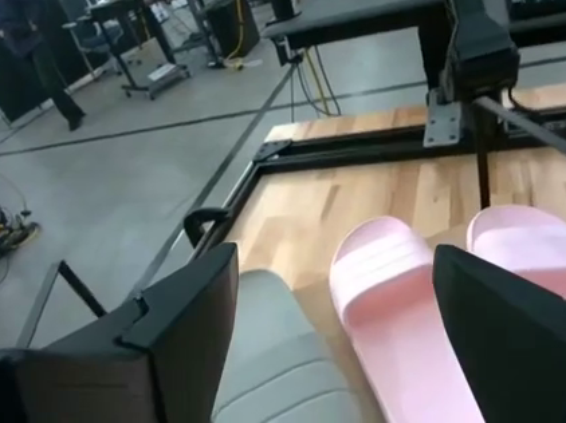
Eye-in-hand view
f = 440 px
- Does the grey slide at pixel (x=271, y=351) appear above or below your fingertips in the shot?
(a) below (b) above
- (a) below
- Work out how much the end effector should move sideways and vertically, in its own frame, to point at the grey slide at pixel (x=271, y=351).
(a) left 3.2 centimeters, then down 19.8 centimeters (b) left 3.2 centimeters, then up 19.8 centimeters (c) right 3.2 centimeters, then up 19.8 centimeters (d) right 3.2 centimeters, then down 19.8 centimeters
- (a) left 3.2 centimeters, then down 19.8 centimeters
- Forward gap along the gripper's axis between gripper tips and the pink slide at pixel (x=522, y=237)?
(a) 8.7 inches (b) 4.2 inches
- (a) 8.7 inches
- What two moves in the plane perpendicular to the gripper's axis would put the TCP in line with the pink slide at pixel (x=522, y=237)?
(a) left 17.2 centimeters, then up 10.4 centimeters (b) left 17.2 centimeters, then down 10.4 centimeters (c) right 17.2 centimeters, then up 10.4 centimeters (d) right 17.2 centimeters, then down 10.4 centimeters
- (d) right 17.2 centimeters, then down 10.4 centimeters
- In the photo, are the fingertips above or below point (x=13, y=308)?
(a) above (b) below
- (a) above
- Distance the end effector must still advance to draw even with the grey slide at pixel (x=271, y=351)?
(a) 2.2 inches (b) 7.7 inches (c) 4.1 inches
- (b) 7.7 inches
